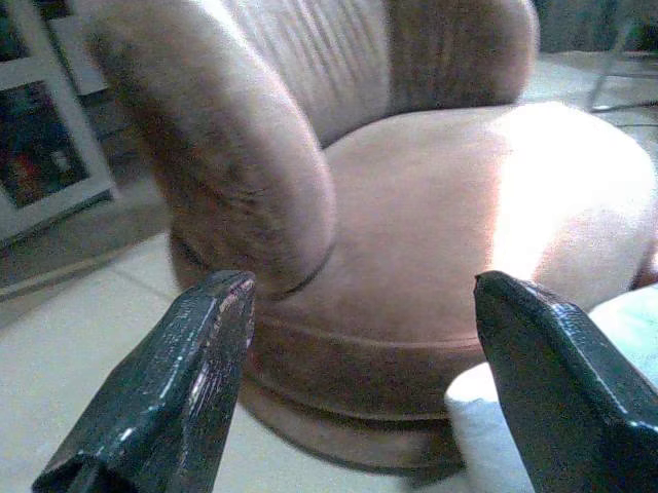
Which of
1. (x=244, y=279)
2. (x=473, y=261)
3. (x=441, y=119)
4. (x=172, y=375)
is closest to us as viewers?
(x=172, y=375)

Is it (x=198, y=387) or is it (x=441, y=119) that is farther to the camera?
(x=441, y=119)

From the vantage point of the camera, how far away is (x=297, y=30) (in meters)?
0.689

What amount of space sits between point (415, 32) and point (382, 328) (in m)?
0.662

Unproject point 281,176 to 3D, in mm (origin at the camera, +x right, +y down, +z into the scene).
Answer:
(-46, -67, 387)

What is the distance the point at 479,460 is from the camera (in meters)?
0.352

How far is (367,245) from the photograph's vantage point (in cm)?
49.9

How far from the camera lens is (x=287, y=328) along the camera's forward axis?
0.474 m

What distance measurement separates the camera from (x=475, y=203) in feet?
1.709

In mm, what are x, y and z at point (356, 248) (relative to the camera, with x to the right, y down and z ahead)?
(30, -1, 501)

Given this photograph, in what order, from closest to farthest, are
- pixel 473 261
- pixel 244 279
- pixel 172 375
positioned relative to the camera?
pixel 172 375, pixel 244 279, pixel 473 261

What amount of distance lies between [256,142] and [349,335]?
21.6 cm

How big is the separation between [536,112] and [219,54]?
2.103 feet

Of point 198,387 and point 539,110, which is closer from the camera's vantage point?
point 198,387

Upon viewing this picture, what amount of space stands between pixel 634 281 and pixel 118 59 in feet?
2.026

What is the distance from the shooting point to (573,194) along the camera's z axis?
533 mm

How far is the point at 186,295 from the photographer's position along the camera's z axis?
0.081m

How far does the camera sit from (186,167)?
39.9 cm

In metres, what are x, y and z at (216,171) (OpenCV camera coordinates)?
(-0.101, -0.069, 0.370)

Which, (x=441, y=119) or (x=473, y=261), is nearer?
(x=473, y=261)

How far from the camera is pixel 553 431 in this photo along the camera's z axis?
70 millimetres

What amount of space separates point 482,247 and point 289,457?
18.42 inches

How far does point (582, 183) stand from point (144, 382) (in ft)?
2.034
